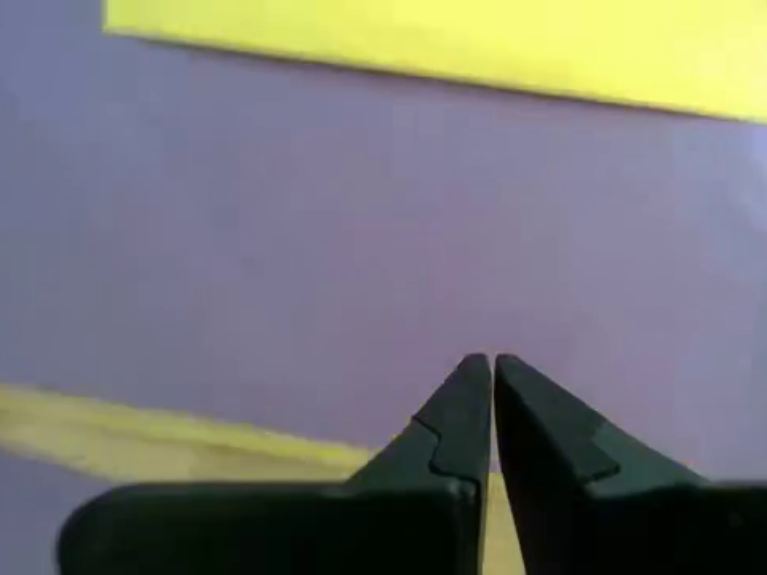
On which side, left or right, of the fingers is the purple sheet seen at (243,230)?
left
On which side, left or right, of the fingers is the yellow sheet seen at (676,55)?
right
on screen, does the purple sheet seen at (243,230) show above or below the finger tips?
above
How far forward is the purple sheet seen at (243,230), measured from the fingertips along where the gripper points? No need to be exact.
approximately 69mm
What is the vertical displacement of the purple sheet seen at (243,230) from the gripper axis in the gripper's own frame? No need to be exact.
17mm up
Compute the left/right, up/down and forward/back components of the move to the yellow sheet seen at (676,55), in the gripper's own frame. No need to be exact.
97mm right; 78mm up; 171mm forward
